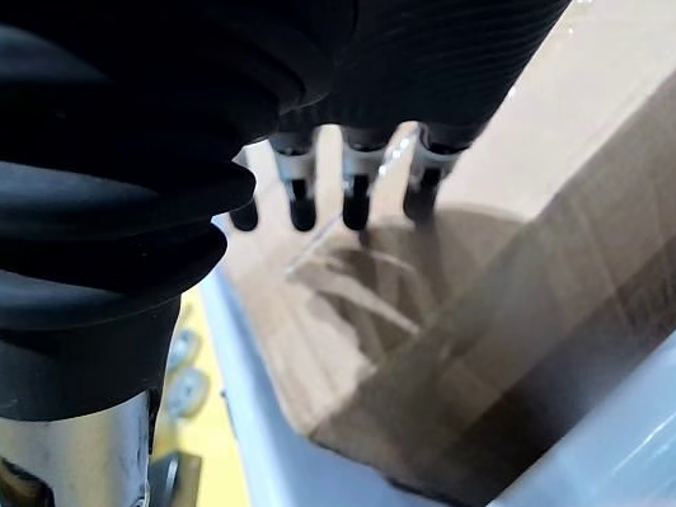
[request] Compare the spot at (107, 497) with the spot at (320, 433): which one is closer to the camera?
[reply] The spot at (107, 497).
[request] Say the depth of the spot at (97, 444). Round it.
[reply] 7 centimetres.
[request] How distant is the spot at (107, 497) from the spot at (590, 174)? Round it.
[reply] 19 centimetres.
